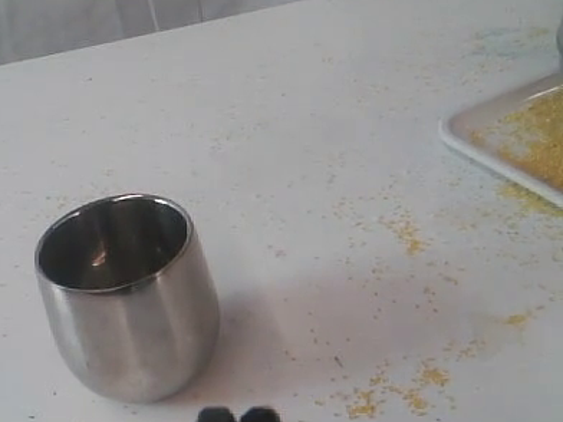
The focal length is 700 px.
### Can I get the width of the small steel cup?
6.9 cm.

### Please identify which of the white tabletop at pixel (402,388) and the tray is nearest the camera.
The white tabletop.

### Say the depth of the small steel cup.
26.9 cm.

